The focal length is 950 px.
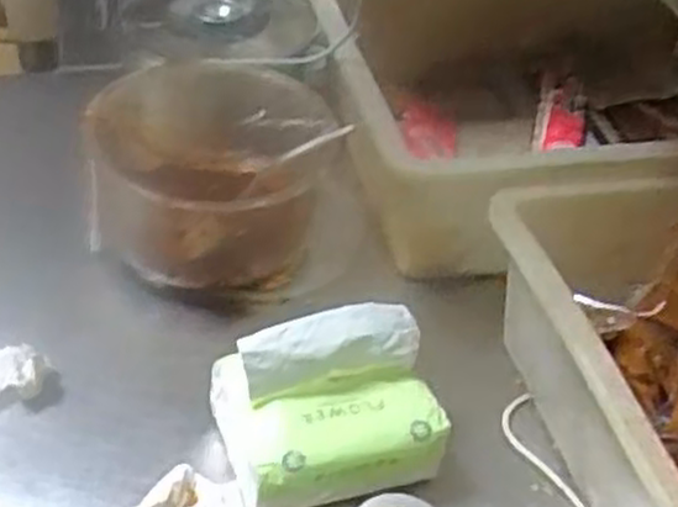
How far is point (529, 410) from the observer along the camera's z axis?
0.63 m

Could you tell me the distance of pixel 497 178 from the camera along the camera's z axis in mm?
632

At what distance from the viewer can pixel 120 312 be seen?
674 millimetres

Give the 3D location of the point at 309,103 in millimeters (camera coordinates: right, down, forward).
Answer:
(-23, -109, 700)

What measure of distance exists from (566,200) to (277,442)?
0.26m

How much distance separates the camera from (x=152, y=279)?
662 mm

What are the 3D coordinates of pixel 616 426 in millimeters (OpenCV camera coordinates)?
(136, 86, 494)

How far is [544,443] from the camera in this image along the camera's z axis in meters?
0.62

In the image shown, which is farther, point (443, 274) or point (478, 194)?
point (443, 274)

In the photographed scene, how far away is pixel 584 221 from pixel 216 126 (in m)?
0.26

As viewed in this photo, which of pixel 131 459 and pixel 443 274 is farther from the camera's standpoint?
pixel 443 274

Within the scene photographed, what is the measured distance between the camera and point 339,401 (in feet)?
1.77

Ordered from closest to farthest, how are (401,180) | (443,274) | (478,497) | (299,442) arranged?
(299,442), (478,497), (401,180), (443,274)

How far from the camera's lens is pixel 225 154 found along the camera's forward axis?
0.69 m

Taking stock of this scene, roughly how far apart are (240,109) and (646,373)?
32.9 cm

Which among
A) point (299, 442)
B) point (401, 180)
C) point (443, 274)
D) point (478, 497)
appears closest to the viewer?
point (299, 442)

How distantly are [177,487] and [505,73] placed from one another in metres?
0.56

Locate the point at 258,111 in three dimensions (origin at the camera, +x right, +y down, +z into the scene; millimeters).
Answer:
(-59, -103, 694)

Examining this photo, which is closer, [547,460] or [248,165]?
[547,460]

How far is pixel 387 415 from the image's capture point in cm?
54.1

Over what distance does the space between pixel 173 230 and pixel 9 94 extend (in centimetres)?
30.4

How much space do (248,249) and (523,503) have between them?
23.6 centimetres

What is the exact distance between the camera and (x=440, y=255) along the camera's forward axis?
0.70 m
